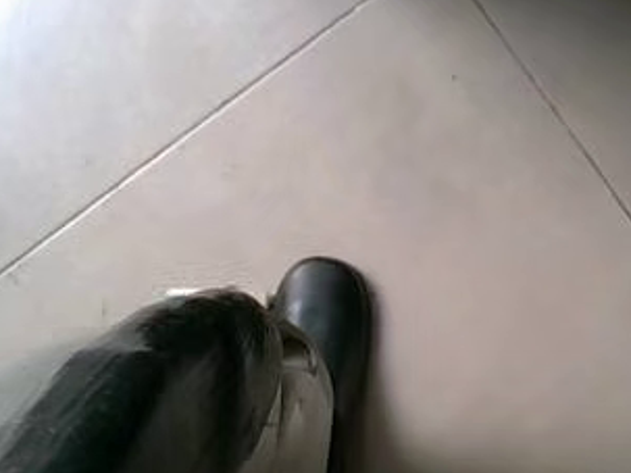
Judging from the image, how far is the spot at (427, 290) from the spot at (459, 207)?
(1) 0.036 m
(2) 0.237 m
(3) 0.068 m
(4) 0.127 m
3
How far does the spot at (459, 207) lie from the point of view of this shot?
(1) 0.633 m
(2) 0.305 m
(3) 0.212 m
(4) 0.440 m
1
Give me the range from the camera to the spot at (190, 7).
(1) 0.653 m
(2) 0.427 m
1
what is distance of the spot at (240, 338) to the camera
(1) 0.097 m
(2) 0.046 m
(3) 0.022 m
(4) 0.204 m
1
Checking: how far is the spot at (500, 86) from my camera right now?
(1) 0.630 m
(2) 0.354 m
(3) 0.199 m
1
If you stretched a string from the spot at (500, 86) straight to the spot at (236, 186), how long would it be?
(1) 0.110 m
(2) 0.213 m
2
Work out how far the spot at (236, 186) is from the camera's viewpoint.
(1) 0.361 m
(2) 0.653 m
2
